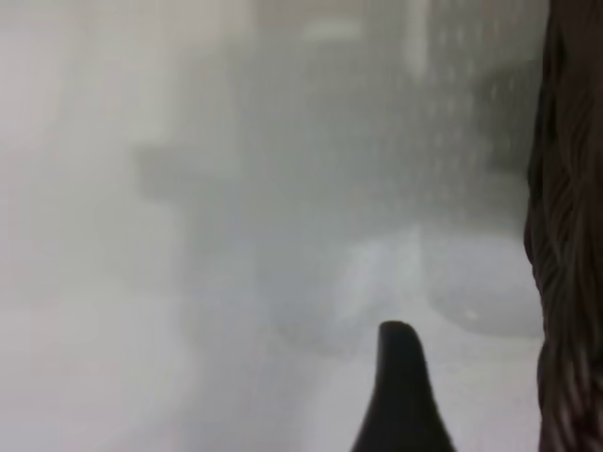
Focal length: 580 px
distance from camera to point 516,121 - 21.3 cm
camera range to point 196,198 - 21.9 cm
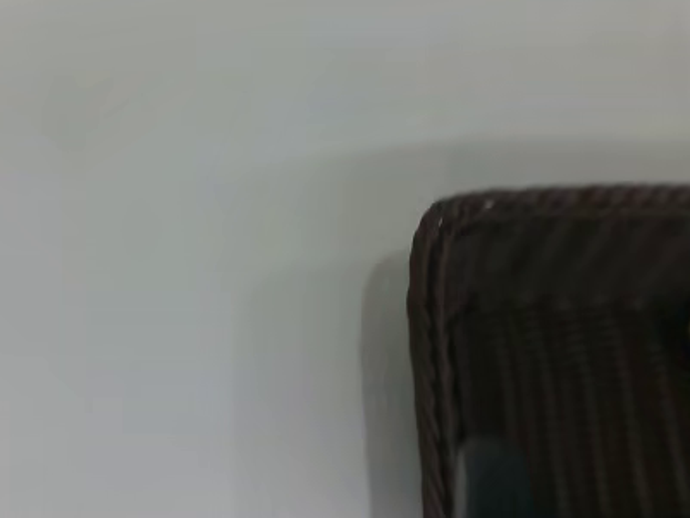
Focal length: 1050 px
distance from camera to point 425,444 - 43.7 cm
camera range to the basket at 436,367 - 45.4 cm
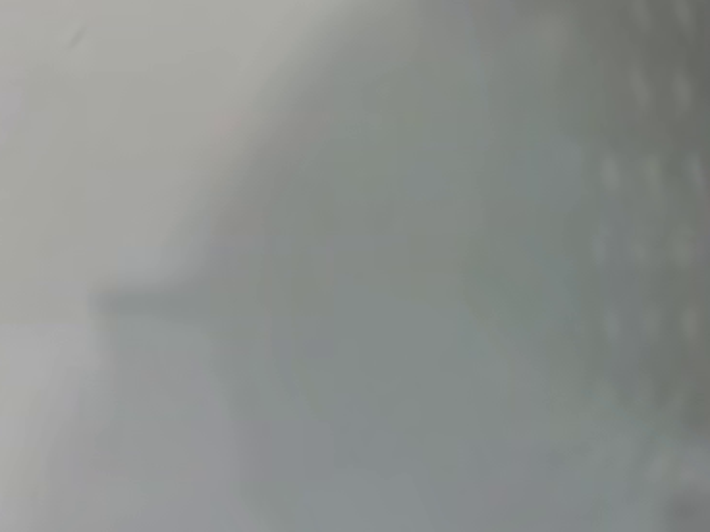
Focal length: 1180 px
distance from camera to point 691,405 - 17.7 cm
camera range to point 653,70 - 16.3 cm
